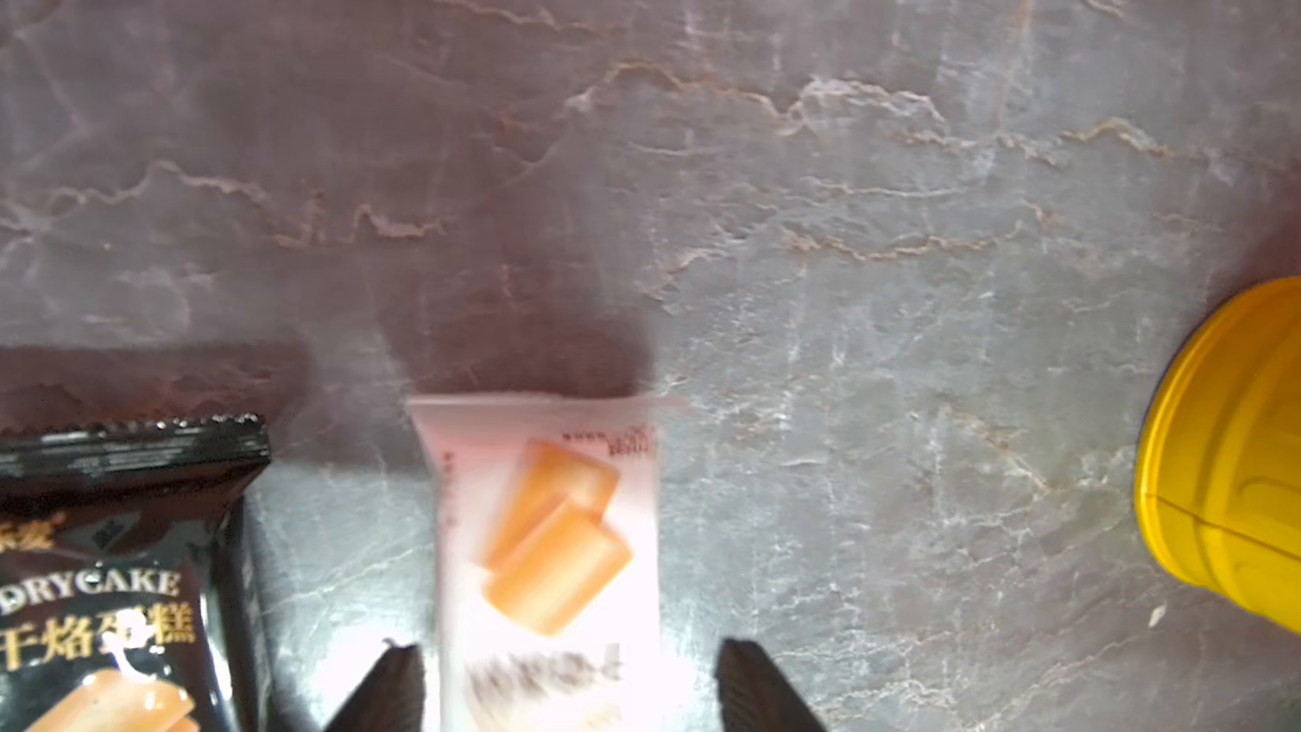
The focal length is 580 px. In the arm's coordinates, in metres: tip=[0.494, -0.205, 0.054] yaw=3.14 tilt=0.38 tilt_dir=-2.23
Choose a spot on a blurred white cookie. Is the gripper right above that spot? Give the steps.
Blurred white cookie: at (555, 618)
Where the gripper would land: (546, 595)
Gap right in the image ≈ 0.002 m
Gap up in the image ≈ -0.005 m
Image right, in the arm's axes = (cos(yaw), sin(yaw)) = (cos(3.14), sin(3.14)) = (-1.000, 0.002)
Image up, in the arm's axes = (-sin(yaw), cos(yaw)) = (-0.002, -1.000)
Move = gap right × image right + gap up × image up = 0.002 × (-1.000, 0.002) + (-0.005) × (-0.002, -1.000) = (-0.002, 0.005) m
Target = tip + move = (0.494, -0.205) + (-0.002, 0.005) = (0.492, -0.200) m
Distance to move = √((-0.002)² + 0.005²) = 0.005 m
Lined up (within 0.02 m)? 0.005 < 0.02, so yes
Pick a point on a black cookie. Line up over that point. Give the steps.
Black cookie: at (100, 635)
Where the gripper would land: (546, 595)
Gap right in the image ≈ -0.077 m
Gap up in the image ≈ 0.004 m
Image right, in the arm's axes = (cos(yaw), sin(yaw)) = (cos(3.14), sin(3.14)) = (-1.000, 0.002)
Image up, in the arm's axes = (-sin(yaw), cos(yaw)) = (-0.002, -1.000)
Move = gap right × image right + gap up × image up = -0.077 × (-1.000, 0.002) + 0.004 × (-0.002, -1.000) = (0.077, -0.004) m
Target = tip + move = (0.494, -0.205) + (0.077, -0.004) = (0.571, -0.209) m
Distance to move = √(0.077² + (-0.004)²) = 0.077 m
Already lined up (within 0.02 m)? 0.077 ≥ 0.02, so no
